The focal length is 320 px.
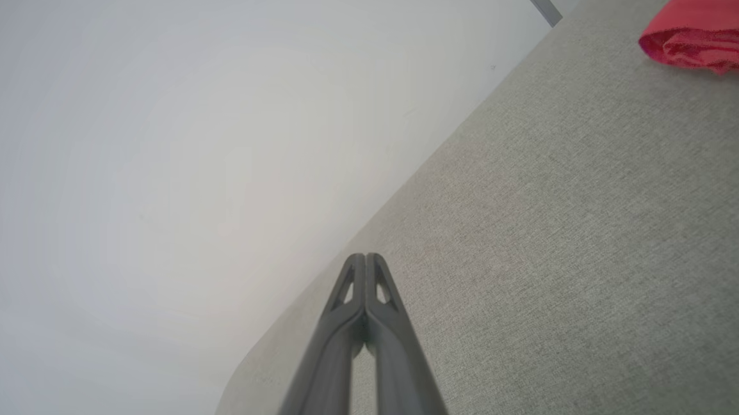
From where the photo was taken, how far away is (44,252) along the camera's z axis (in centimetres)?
67.4

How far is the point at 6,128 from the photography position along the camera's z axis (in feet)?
1.677

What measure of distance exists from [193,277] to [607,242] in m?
0.719

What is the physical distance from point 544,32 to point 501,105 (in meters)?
0.296

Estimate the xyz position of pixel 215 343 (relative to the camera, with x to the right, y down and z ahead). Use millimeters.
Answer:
(-372, 329, 752)

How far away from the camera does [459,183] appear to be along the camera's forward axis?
1.048ft

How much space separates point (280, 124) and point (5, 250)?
2.222 ft

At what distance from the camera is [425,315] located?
256mm

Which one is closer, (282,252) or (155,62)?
(155,62)

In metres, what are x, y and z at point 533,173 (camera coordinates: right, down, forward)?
(0.125, -0.026, 0.246)

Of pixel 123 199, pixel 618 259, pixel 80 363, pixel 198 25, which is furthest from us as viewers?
pixel 80 363

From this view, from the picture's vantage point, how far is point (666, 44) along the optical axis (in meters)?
0.184

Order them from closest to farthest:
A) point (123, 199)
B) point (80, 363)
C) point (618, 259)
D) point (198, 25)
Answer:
point (618, 259)
point (198, 25)
point (123, 199)
point (80, 363)

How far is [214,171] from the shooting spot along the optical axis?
0.590 m

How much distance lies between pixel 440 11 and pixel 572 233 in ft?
1.474

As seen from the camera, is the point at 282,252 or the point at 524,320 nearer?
the point at 524,320

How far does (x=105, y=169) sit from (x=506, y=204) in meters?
0.678

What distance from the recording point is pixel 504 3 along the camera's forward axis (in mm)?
500

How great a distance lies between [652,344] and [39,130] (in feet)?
2.702

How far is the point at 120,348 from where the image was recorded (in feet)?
2.519

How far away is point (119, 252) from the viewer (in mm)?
659

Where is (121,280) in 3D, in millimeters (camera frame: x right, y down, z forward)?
(-545, 161, 674)

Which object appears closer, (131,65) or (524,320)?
(524,320)
